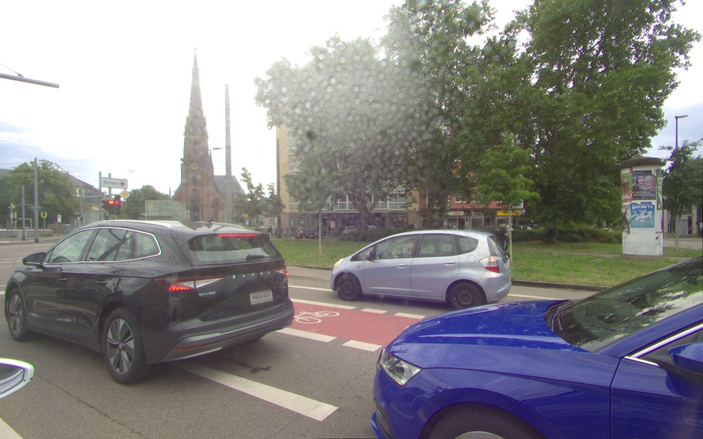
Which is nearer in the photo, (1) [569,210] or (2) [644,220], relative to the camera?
(2) [644,220]

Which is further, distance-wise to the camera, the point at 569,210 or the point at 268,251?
the point at 569,210

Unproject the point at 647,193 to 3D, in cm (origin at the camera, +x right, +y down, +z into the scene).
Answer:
(1215, -130, 1477)

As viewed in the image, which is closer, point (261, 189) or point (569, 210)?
point (569, 210)

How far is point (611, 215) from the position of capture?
21977 mm

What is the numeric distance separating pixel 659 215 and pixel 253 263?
17433 millimetres

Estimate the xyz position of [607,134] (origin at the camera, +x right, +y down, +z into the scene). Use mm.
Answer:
(14891, -5122, 20955)

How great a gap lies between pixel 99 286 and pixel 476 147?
2173 centimetres

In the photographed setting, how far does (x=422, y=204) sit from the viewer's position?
5136cm

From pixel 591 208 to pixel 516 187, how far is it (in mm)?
12128

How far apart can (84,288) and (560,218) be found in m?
26.4

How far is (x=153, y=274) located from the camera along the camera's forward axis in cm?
337

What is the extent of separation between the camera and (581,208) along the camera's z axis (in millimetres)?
23711

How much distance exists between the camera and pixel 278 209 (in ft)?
123

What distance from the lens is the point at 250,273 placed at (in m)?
3.85

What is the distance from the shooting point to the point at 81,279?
12.9 feet

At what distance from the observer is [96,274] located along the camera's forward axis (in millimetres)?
3846

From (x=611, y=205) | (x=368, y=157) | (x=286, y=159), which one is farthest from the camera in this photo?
(x=286, y=159)

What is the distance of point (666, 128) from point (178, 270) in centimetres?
3053

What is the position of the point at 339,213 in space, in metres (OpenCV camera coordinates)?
(-1.77, -1.80, 51.11)

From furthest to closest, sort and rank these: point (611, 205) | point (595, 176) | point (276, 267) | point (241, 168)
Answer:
point (241, 168) → point (595, 176) → point (611, 205) → point (276, 267)

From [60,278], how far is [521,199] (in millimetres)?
12892

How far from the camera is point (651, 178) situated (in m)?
14.7
